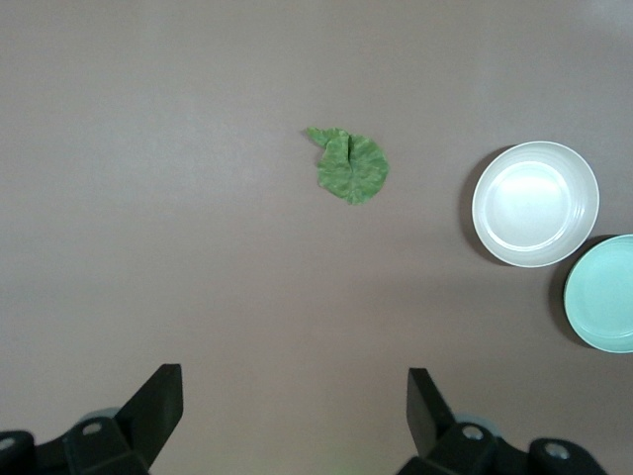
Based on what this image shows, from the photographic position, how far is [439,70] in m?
0.594

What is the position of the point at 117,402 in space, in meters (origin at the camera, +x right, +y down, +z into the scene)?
(-0.362, 0.287, 0.680)

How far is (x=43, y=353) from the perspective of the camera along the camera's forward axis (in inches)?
26.34

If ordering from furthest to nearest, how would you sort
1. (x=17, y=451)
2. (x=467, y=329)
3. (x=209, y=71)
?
(x=467, y=329)
(x=209, y=71)
(x=17, y=451)

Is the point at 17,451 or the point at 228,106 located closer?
the point at 17,451

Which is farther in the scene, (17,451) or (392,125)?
(392,125)

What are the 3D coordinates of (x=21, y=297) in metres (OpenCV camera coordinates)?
(-0.515, 0.096, 0.655)

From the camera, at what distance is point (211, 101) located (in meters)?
0.606

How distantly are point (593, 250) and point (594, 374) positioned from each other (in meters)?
0.225

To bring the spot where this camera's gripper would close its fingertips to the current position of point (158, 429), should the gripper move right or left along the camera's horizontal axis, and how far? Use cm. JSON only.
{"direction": "left", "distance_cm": 4.4}

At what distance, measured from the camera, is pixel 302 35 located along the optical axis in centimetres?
59.0

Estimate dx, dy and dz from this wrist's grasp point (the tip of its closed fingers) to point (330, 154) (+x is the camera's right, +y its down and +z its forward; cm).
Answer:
(2.8, -20.0, 44.2)

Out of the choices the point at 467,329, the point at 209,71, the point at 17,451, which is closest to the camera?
the point at 17,451

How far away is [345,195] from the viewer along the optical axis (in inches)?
24.44

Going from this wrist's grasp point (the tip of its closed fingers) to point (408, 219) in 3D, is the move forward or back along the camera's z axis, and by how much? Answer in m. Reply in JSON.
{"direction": "forward", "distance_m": 0.462}

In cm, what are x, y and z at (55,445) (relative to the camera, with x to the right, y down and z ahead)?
(-7.4, 5.7, 10.6)

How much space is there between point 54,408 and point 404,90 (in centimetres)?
81.5

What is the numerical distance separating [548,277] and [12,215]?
2.960ft

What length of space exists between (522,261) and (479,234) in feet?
0.288

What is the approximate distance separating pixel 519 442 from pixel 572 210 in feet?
1.369

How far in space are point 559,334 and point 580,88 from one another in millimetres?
402

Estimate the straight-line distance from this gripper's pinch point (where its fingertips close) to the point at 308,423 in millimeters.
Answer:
577

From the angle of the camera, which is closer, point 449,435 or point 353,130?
point 449,435

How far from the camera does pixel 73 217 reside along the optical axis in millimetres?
635

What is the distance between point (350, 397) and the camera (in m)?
0.671

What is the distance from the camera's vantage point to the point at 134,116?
610mm

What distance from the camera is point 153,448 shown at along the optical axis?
0.126 meters
